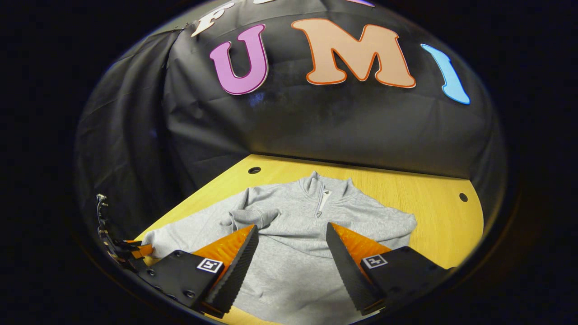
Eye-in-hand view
Question: Locate the black cloth booth wall and estimate the distance from the camera (cm).
Answer: (361,122), 41 centimetres

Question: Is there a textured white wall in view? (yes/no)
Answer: No

Question: What's the straight distance from the spot at (330,154) over to the spot at (282,167)? A rough figure will do. Reply in plain English.
Answer: The 3D distance between the spot at (330,154) and the spot at (282,167) comes to 20 centimetres.

